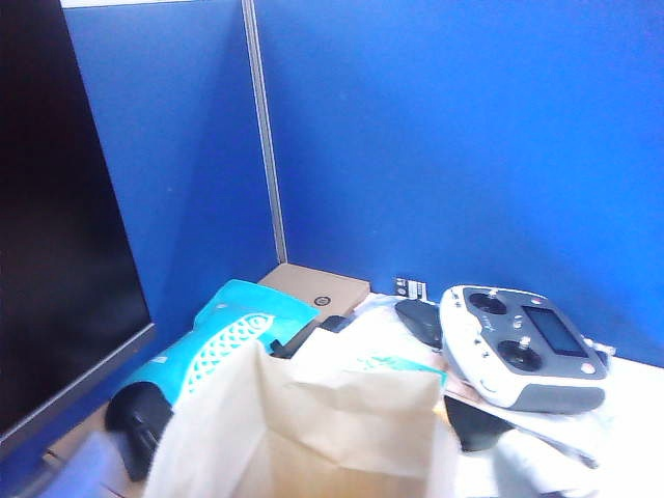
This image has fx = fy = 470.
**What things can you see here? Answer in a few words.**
Paper bag, handheld controller, printed pouch, cardboard box, partition panels, dark screen-like panel, assorted clutter.

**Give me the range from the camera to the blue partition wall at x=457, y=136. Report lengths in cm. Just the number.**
56.6

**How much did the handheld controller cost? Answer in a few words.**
Can't tell from the photo.

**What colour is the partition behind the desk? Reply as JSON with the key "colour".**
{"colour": "blue"}

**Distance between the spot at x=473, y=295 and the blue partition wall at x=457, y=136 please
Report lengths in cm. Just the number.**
19.4

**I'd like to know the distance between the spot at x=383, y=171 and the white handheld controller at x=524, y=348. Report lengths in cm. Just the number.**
28.5

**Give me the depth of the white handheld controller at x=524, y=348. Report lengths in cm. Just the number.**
50.1

